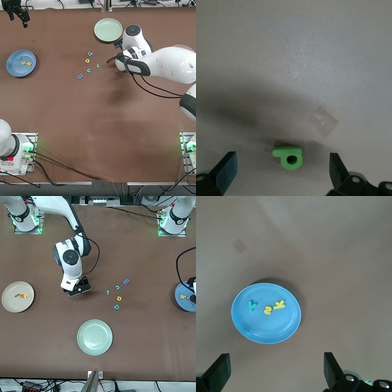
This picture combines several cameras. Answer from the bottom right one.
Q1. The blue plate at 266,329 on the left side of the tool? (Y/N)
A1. Y.

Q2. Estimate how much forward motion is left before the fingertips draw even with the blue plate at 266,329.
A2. About 0.323m.

